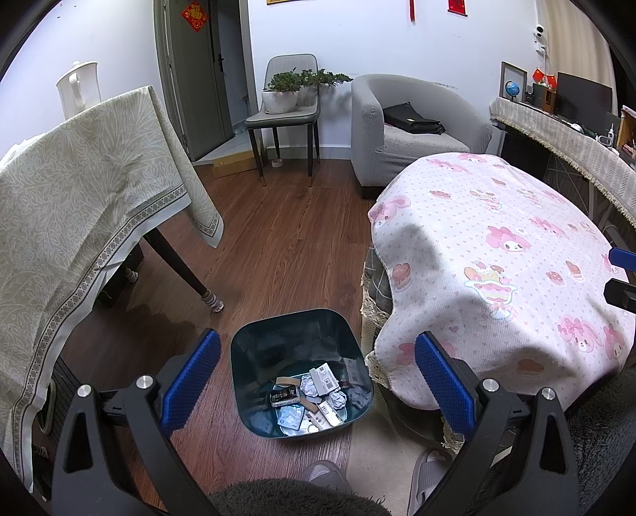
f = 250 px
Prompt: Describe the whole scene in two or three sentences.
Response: This is an indoor room with a reddish-brown wood floor, white walls and a few red decorations. Cloth-covered tables stand on the left and right, with an open bin holding litter on the floor between them. Further back are a doorway, a chair holding plants, an armchair and a desk with a monitor.

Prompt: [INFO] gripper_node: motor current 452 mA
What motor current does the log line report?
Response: The log line reports a motor current of 452 mA.

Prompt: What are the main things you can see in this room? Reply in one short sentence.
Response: I can see two cloth-covered tables, a grey armchair, a chair with potted plants, a dark bin of litter, a desk with a monitor, and gripper jaws with blue pads.

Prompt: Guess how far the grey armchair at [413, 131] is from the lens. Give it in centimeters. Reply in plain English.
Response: In this image, the depth of the grey armchair at [413, 131] is roughly 106.1 centimeters.

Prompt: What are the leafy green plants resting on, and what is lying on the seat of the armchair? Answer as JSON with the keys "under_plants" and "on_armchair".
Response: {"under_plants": "a grey chair with dark legs", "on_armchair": "a black bag-like item"}

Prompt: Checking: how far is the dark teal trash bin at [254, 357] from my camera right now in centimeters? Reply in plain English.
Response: The z-distance from the camera to the dark teal trash bin at [254, 357] is 48.9 centimeters.

